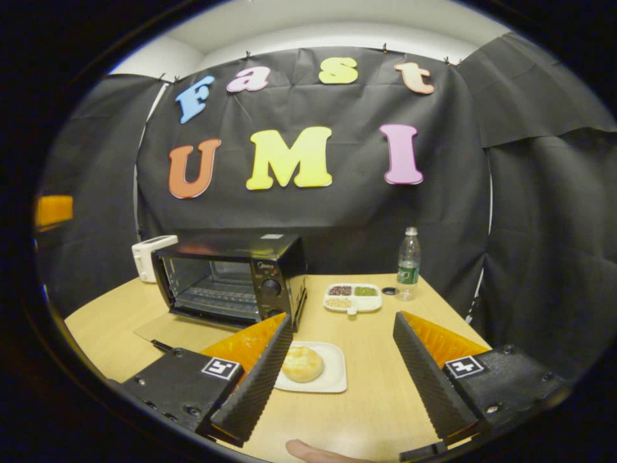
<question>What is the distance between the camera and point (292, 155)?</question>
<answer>About 842 mm from the camera.</answer>
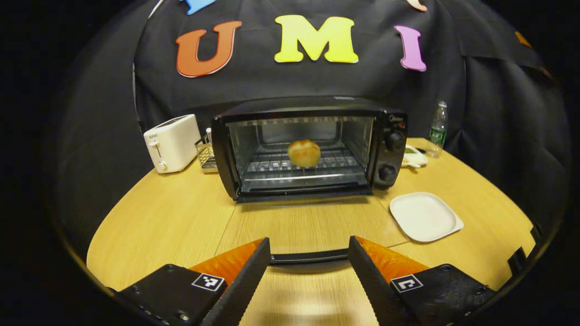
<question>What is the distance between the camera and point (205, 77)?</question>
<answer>About 628 mm from the camera.</answer>
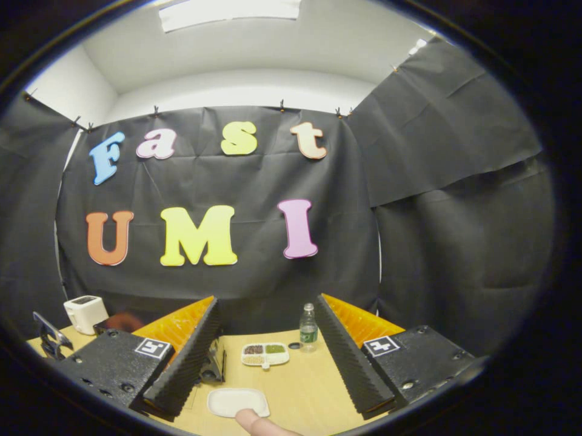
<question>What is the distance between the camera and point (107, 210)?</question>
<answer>About 669 mm from the camera.</answer>
